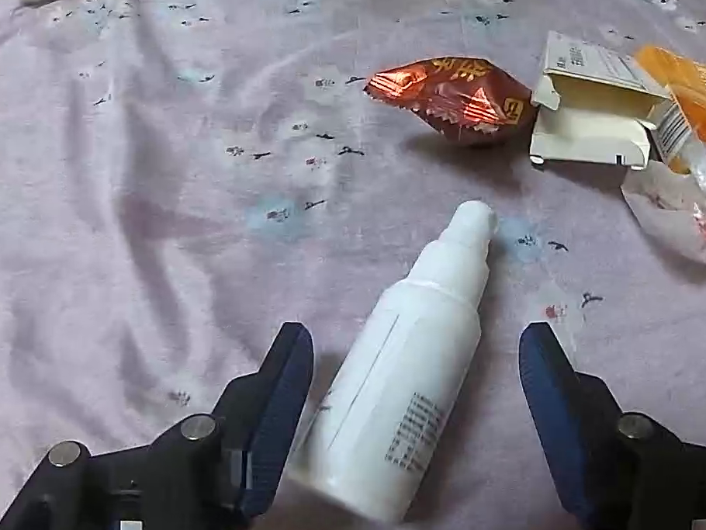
Suppose a sound pulse were emitted from the camera. Which would it hit sooner, the white spray bottle located at 405,377 or the red foil snack wrapper? Return JSON.
Answer:
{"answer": "the white spray bottle"}
If the camera fired its flash, would the white spray bottle located at 405,377 catch more of that light than the red foil snack wrapper? Return JSON.
Answer:
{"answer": "yes"}
